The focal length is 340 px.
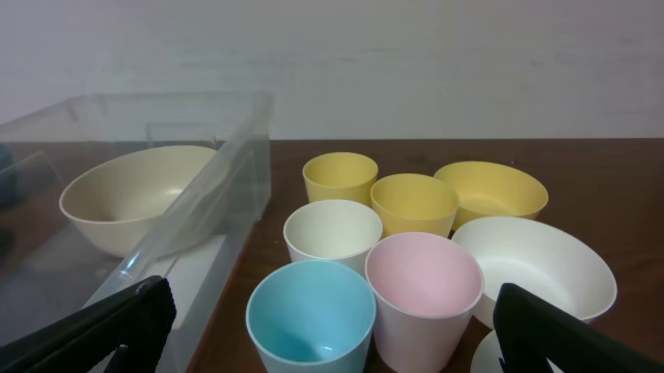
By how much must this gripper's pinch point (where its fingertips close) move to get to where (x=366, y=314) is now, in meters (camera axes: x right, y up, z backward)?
(0.023, -0.044, -0.111)

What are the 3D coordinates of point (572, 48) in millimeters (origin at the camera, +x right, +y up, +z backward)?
(376, 212, -515)

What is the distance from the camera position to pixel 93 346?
6.1 centimetres

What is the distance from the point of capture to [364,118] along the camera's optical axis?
60.0cm

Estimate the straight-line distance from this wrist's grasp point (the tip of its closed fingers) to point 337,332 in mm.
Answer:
173

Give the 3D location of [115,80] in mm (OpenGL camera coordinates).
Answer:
(-381, 188, -596)

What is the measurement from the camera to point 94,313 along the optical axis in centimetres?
6.7

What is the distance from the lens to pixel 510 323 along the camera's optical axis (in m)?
0.090

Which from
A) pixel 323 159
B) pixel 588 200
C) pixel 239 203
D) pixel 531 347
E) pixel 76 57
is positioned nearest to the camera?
pixel 531 347

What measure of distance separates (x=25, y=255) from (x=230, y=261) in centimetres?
23.9

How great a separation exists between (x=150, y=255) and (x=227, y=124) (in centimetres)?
28.3

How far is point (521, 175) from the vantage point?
1.297 feet

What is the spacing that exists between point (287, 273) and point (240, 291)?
11.6cm

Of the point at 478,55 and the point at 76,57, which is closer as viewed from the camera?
the point at 478,55

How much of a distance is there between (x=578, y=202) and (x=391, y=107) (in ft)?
1.008

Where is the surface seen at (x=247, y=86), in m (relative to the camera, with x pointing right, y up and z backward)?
(-0.141, 0.171, -0.583)

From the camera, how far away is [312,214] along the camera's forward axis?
0.294m

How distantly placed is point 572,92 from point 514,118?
0.306 ft

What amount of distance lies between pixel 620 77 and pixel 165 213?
67.9 cm

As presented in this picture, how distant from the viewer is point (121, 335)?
0.223 ft

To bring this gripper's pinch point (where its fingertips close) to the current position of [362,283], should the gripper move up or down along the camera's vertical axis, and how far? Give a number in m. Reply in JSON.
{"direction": "down", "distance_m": 0.027}

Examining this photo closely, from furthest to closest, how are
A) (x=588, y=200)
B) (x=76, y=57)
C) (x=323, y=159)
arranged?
(x=76, y=57)
(x=588, y=200)
(x=323, y=159)

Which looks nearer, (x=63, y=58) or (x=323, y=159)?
(x=323, y=159)

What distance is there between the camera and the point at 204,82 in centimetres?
58.5

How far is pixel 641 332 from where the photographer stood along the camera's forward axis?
0.870 ft

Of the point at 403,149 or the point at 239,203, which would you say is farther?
the point at 403,149

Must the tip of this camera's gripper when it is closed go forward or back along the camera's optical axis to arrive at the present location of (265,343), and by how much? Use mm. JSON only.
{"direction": "forward", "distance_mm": 110}
